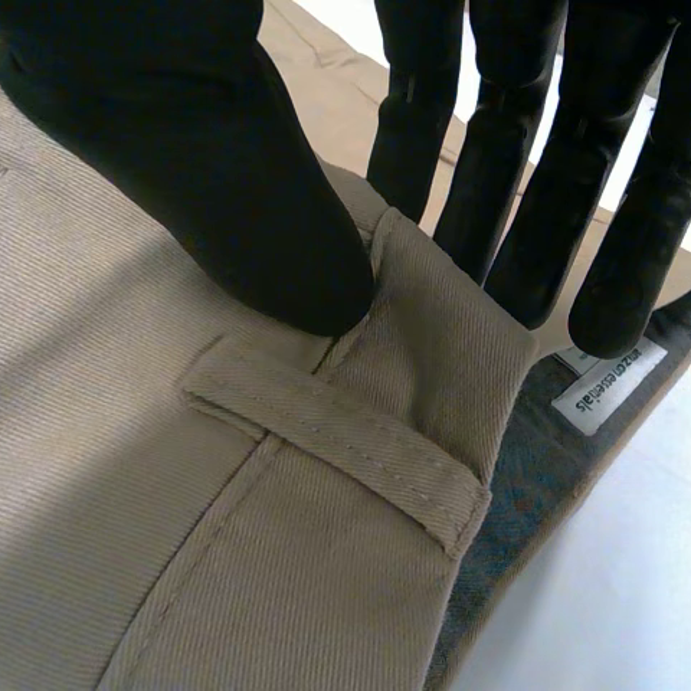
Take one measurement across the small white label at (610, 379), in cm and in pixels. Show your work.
True span ≈ 1.7 cm
Opposite edges: (595, 364), (628, 397)
Span in pixels = √((628 - 595)² + (397 - 364)²) = 47 px
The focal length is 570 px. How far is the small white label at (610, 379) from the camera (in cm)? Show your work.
Depth = focal length · true span / span in pixels = 570 · 1.7 / 47 = 20.6 cm
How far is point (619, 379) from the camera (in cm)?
21.3
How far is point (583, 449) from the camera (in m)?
0.18
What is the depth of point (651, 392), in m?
0.22
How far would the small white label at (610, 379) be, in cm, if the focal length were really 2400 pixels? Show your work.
Depth = focal length · true span / span in pixels = 2400 · 1.7 / 47 = 86.8 cm
